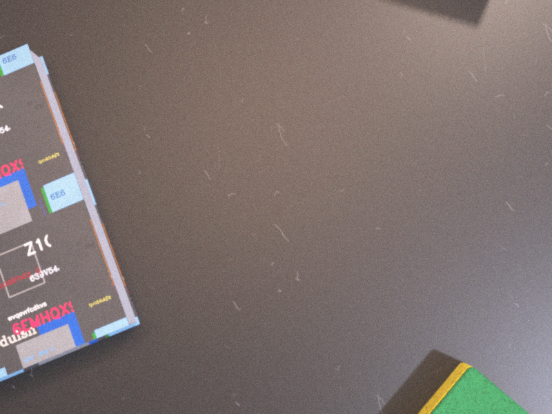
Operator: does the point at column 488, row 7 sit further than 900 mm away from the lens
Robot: no
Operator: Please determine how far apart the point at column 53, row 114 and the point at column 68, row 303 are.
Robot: approx. 137 mm
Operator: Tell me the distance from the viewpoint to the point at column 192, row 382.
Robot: approx. 507 mm
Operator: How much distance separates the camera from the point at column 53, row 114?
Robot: approx. 522 mm
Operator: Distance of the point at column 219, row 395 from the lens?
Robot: approx. 504 mm
